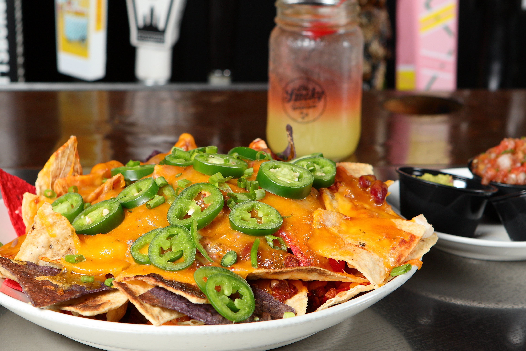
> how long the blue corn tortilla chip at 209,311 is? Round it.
8 cm
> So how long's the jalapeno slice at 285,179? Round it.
3 cm
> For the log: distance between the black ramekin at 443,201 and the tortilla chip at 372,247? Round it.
12 cm
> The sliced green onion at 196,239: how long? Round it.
2 cm
